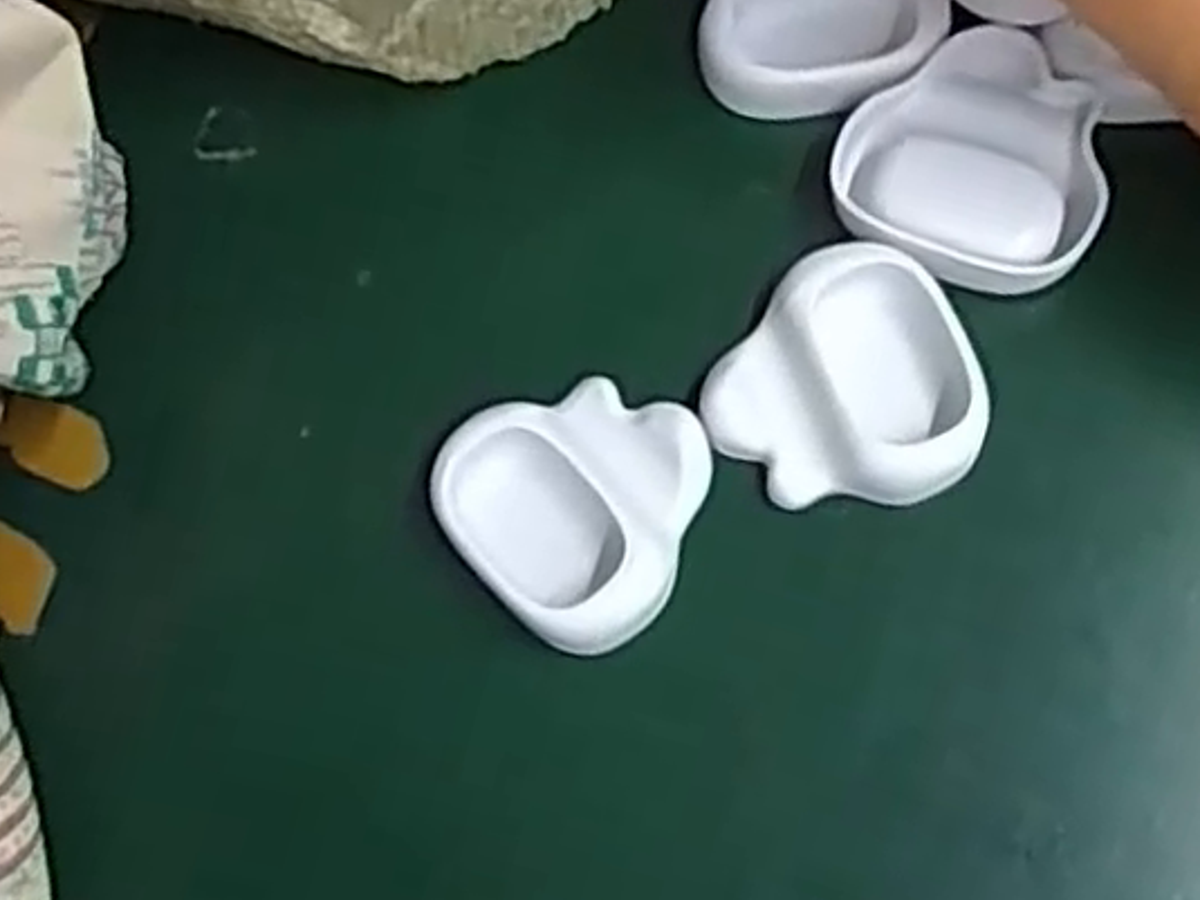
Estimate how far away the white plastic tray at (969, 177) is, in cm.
35.3
